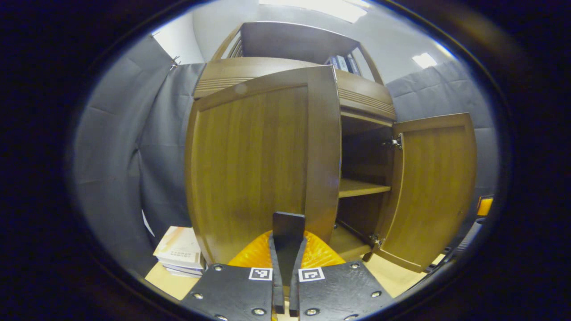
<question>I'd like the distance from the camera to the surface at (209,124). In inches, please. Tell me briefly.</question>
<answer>8.8 inches or so.</answer>
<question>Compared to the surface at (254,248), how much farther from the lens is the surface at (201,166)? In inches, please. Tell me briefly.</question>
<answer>Roughly 5.2 inches.</answer>
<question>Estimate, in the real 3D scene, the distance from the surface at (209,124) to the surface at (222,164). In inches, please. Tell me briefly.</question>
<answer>3.6 inches or so.</answer>
